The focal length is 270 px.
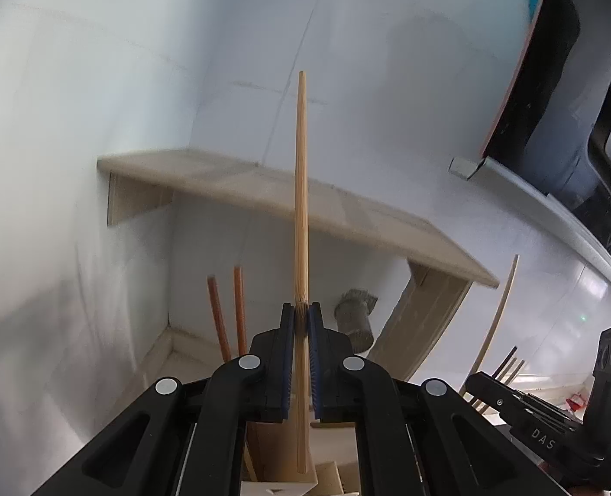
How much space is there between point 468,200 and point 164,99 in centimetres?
34.3

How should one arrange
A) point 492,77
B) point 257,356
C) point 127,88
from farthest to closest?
point 492,77 → point 127,88 → point 257,356

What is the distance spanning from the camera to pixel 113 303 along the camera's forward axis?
0.20 m

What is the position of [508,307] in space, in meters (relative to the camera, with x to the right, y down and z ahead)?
(0.329, 0.095, 0.329)

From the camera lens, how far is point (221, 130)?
0.26m

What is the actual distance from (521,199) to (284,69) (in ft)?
0.90

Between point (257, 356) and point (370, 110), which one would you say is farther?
point (370, 110)

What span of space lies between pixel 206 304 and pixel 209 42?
1.083 feet

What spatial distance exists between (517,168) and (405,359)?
210mm

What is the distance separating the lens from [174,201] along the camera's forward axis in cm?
27.9

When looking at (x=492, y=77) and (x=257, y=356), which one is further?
(x=492, y=77)

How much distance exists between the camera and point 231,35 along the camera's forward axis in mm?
215

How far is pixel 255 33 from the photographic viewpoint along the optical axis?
0.707 feet

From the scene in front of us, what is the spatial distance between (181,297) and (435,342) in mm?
322

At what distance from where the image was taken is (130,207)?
0.617 feet

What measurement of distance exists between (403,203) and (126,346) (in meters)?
0.36

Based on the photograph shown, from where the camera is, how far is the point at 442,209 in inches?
11.03

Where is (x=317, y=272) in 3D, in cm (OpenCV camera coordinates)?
(1.4, 3.0, 31.8)

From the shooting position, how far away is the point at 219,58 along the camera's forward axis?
22.6 cm

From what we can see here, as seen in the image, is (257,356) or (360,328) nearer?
(257,356)

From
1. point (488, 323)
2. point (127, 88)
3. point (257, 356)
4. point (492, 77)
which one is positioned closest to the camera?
point (257, 356)

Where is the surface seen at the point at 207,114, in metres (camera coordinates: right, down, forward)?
(-0.107, -0.147, 0.251)

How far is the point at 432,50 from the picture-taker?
0.696ft
